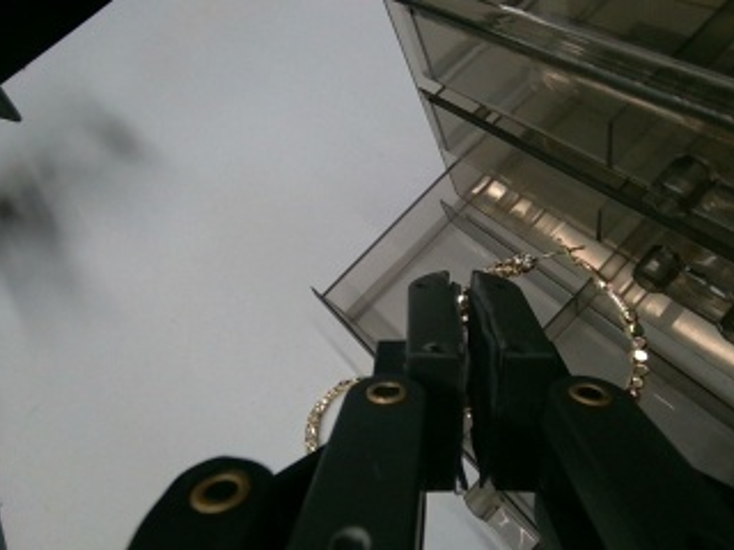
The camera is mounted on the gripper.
[request] Tell me how far it is between the spot at pixel [42, 500] and the spot at pixel [223, 315]. Give it in meters.
[reply] 0.119 m.
[request] Where along the depth axis is the spot at pixel [223, 315], counting from the camera? Give it in meters.
[reply] 0.256 m.
[request] Is the separation between the spot at pixel [608, 202] and the camera under 0.2 m? Reply YES or NO.
[reply] YES.
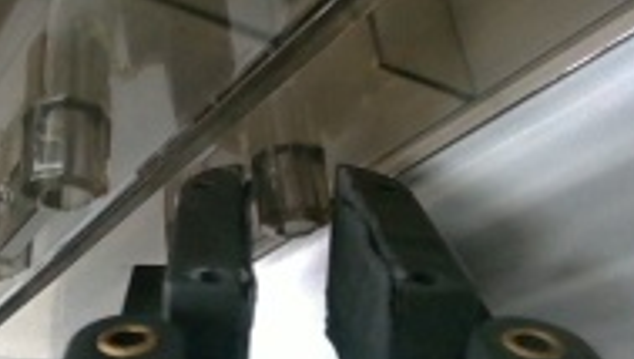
[request] Tell me how far it is between the spot at pixel [18, 45] and the spot at pixel [363, 52]. Give it in meters.
[reply] 0.033 m.
[request] Where along the depth axis is the spot at pixel [139, 45], counting from the camera? Give it in meters.
[reply] 0.065 m.
[request] Is the separation between the spot at pixel [129, 162] and the camera under 0.048 m? Reply YES or NO.
[reply] NO.
